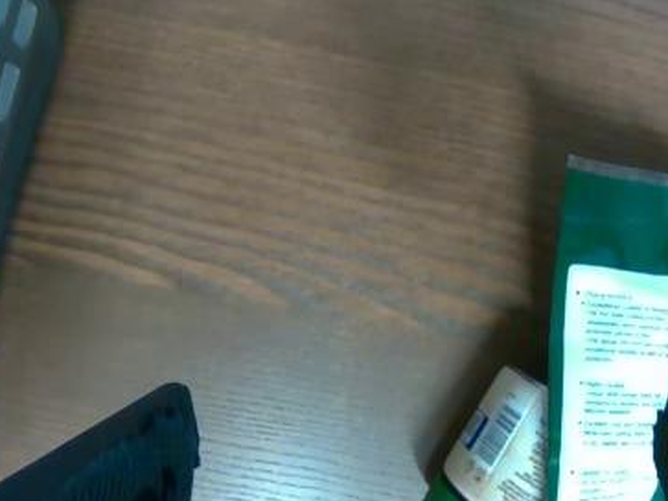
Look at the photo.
in-plane offset from the tool axis to the barcode seen at (x=501, y=428):
right: 0.035 m, down: 0.129 m
the barcode seen at (x=501, y=428) distance along gripper axis:
0.122 m
